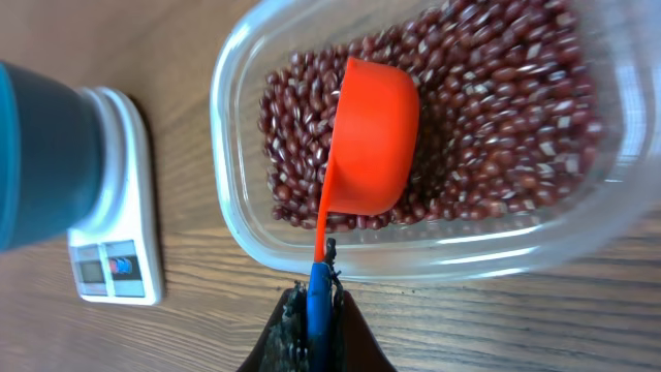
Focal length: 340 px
Q: In the end effector's frame, what's the up/down move from the current aim to the orange scoop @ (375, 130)?
A: Offset is 3.9 centimeters up.
Q: sideways offset the white scale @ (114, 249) vs gripper
A: Around 21.1 centimeters left.
Q: How far in front of the end effector tip, along its axis, is the orange scoop?
A: Close to 4.5 centimeters.
Q: In the direction the gripper is pointing, how far off is the white scale?
A: 19.8 centimeters.
Q: Does the orange scoop sit on the left-hand side of the gripper in this picture?
A: No.
